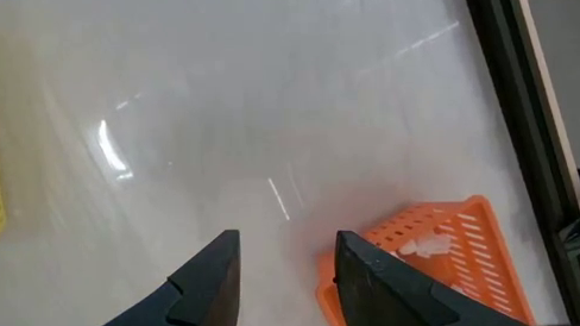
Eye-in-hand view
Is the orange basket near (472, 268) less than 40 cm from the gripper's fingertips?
Yes.
